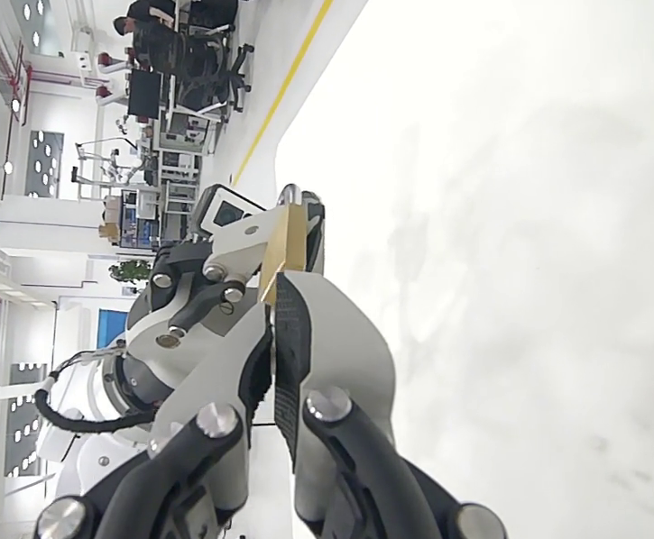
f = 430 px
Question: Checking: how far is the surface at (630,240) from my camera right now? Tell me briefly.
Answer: I'd say 7.9 inches.

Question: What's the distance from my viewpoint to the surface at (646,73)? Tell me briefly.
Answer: The surface at (646,73) sits about 7.8 inches away.

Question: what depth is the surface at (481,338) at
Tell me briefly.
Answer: About 10.8 inches from the camera.

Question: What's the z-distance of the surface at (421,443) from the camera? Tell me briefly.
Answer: Somewhere near 12.7 inches.

